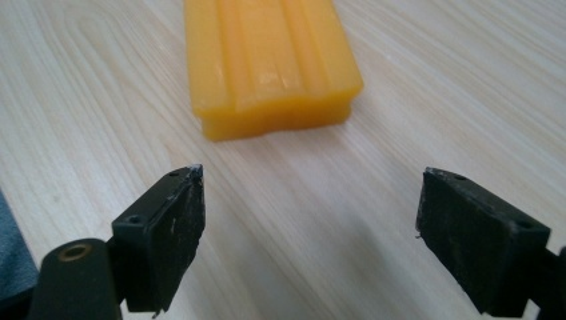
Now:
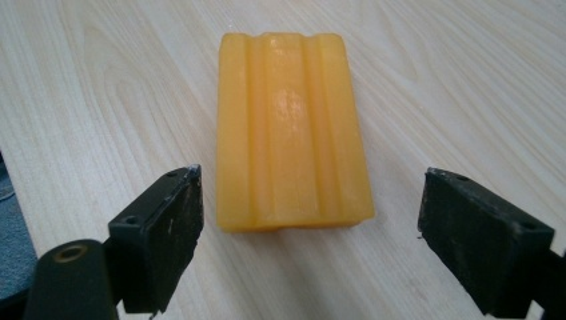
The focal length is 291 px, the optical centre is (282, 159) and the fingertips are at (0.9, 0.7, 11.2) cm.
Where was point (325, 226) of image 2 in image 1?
[313, 113]
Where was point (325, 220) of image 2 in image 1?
[310, 96]
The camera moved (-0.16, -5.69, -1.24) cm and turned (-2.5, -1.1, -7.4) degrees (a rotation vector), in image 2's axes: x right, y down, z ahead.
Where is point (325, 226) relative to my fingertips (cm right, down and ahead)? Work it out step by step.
Same point in image 1: (313, 113)
Lens distortion: small
With the camera's turn undone = (313, 113) rotated by (2.5, 1.1, 7.4) degrees = (325, 105)
Disparity in y = 105 - 226 = -121 px
Pixels from centre = 105 - 159 = -54 px
Depth = (focal length × move down - pixels from centre × move ahead) / disparity = (291 × (-5.69) - (-54) × (-1.24)) / (-121) = (-1655.79 - 66.96) / (-121) = -1722.75 / (-121) = 14.2 cm
Right of the camera = (x - centre x) × depth / focal length = (325 - 282) × 14.2 / 291 = 2.1 cm
Down from the camera = (y - centre y) × depth / focal length = (226 - 159) × 14.2 / 291 = 3.3 cm
Offset = (right, down, depth) - fingertips = (2.1, 3.3, 14.2) - (0.9, 0.7, 11.2) = (1.2, 2.6, 3.0) cm
Between the fingers? no
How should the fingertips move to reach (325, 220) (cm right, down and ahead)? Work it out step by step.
Same point in image 1: (310, 96)
Lens distortion: small
With the camera's turn undone = (310, 96) rotated by (2.5, 1.1, 7.4) degrees = (325, 87)
Disparity in y = 87 - 220 = -133 px
Pixels from centre = 87 - 159 = -72 px
Depth = (focal length × move down - pixels from centre × move ahead) / disparity = (291 × (-5.69) - (-72) × (-1.24)) / (-133) = (-1655.79 - 89.28) / (-133) = -1745.07 / (-133) = 13.1 cm
Right of the camera = (x - centre x) × depth / focal length = (325 - 282) × 13.1 / 291 = 1.9 cm
Down from the camera = (y - centre y) × depth / focal length = (220 - 159) × 13.1 / 291 = 2.7 cm
Offset = (right, down, depth) - fingertips = (1.9, 2.7, 13.1) - (0.9, 0.7, 11.2) = (1.0, 2.0, 1.9) cm
Between the fingers? no
